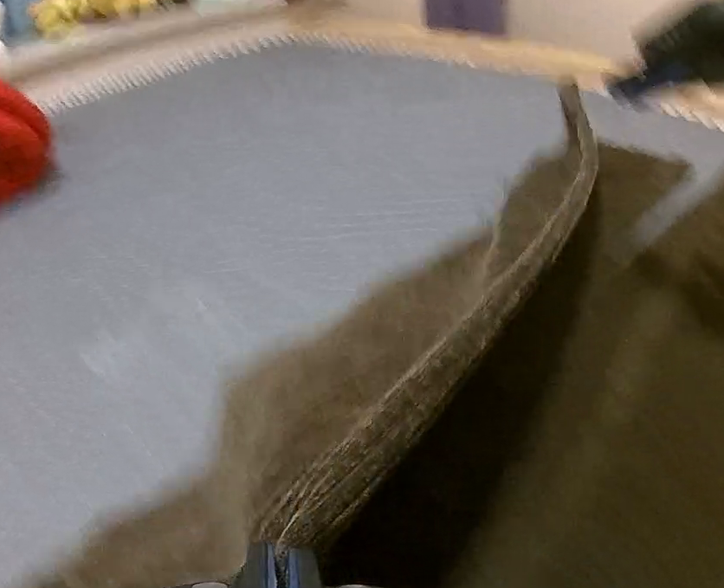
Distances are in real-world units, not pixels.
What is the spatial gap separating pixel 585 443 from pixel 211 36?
1.484 metres

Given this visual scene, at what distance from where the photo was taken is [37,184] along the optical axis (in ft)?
2.939

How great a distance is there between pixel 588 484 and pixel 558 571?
0.063 meters

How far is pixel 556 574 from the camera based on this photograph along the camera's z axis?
0.287 meters

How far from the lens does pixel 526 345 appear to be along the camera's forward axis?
44.3 centimetres

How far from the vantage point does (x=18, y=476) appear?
37.0cm

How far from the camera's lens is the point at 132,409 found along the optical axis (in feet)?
1.406

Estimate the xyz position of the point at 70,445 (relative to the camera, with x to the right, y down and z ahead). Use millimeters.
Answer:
(-198, 99, 397)

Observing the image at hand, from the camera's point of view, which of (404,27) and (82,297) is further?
(404,27)

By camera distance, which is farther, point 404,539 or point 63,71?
point 63,71

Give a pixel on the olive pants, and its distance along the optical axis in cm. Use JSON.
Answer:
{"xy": [604, 379], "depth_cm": 40.6}

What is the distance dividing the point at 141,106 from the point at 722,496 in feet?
3.923

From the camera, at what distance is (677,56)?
1.131 ft

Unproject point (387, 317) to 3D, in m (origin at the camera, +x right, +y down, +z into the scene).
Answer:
(0.020, 0.018, 0.496)

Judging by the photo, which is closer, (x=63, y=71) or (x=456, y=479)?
(x=456, y=479)

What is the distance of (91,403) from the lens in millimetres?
436

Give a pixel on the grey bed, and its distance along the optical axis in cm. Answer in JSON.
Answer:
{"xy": [42, 345], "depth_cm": 50.9}

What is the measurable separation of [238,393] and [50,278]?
0.314 meters

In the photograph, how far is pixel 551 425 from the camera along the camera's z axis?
1.229 feet
